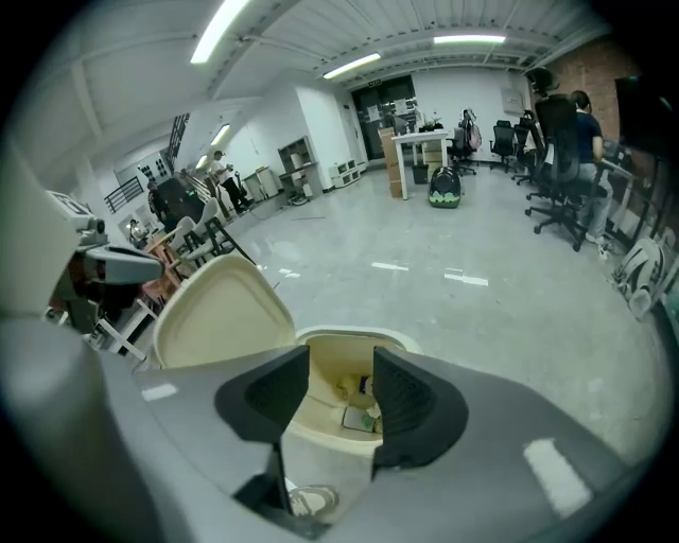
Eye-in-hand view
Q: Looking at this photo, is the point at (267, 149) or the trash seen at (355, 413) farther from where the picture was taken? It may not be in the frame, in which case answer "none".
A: From the camera's viewpoint, the farther of the point at (267, 149) and the trash seen at (355, 413) is the point at (267, 149).
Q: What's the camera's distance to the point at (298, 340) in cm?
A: In camera coordinates, the point at (298, 340) has a depth of 31.7 cm.
